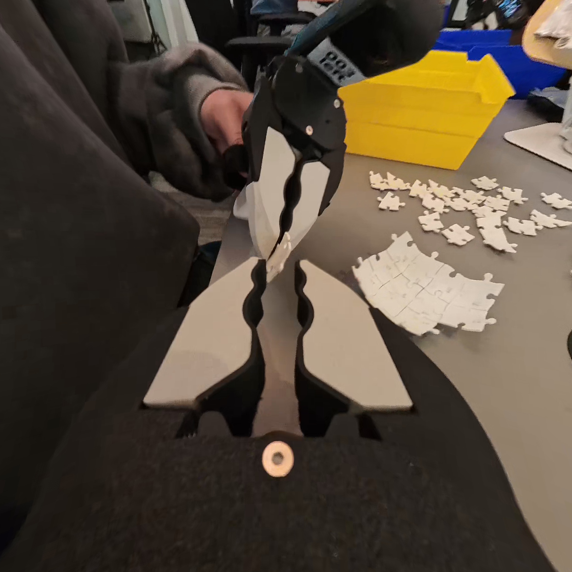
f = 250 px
Tell me which of the surface at x=431, y=2 and the surface at x=167, y=297 is more distant from the lens. Tell me briefly. Answer: Farther: the surface at x=167, y=297
If I drew a straight line from the surface at x=83, y=320 to the surface at x=167, y=297, how long would it be? Tell me briefly. Answer: Around 7.0 centimetres, point to point.
What's the spatial distance between the surface at x=105, y=184 and the surface at x=431, y=2? Answer in a sentence. Answer: I'd say 21.7 centimetres.
Work out whether the surface at x=83, y=320 or the surface at x=94, y=117 is the more distant one. Tell me briefly. Answer: The surface at x=94, y=117, I'd say.
Which is at less depth: the surface at x=415, y=265 or the surface at x=105, y=184? Answer in a sentence. Answer: The surface at x=105, y=184 is nearer.
What's the camera depth reading for the surface at x=531, y=513? Tell me briefly. Answer: Depth: 15.3 centimetres.
What is the Euclidean distance between the surface at x=94, y=117 and the surface at x=531, y=513? Answer in a sentence. Answer: I'd say 40.6 centimetres.
